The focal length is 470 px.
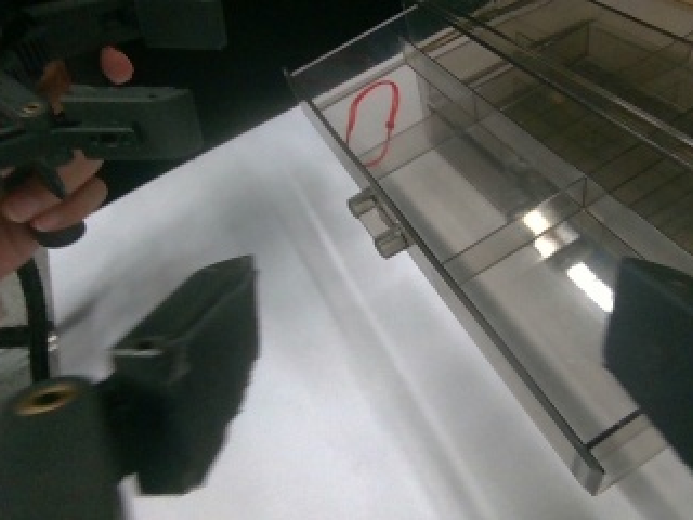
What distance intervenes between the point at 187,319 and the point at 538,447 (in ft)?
0.569

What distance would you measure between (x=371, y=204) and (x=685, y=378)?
0.442 ft

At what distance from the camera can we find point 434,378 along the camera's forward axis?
0.225m

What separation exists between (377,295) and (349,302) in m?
0.016

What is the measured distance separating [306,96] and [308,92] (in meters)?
0.024

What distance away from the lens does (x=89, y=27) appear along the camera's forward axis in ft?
0.728

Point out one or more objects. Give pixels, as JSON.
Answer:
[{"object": "red cord", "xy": [377, 120]}]

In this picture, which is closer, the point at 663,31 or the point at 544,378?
the point at 544,378

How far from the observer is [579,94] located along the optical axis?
6.61 inches

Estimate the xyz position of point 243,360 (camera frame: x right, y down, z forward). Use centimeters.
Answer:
(-1.9, 1.9, 9.0)

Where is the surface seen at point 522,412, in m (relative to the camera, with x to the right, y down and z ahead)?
(0.078, 0.068, 0.203)

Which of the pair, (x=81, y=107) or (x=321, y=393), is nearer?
(x=81, y=107)

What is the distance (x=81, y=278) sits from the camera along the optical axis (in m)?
0.349

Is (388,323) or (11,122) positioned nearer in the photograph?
(11,122)

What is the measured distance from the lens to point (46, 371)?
0.311 metres

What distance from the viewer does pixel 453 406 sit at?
21.4cm

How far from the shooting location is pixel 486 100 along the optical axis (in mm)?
220

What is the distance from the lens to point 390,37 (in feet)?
0.836
